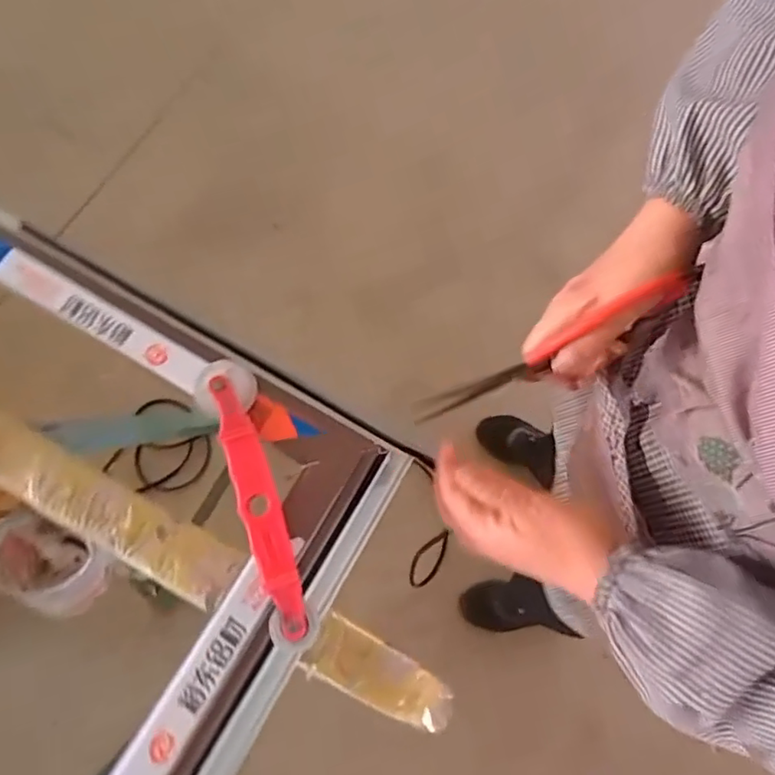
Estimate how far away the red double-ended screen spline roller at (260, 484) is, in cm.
38.6
